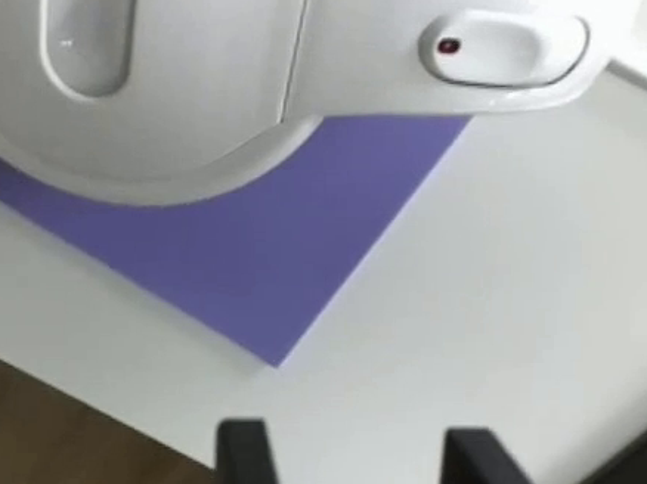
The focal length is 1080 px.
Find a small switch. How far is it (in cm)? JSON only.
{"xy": [483, 47], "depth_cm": 23.7}
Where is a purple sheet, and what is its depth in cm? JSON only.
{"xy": [247, 257], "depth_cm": 49.1}
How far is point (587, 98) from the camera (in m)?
0.405
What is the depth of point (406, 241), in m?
0.465
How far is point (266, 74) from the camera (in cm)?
24.8
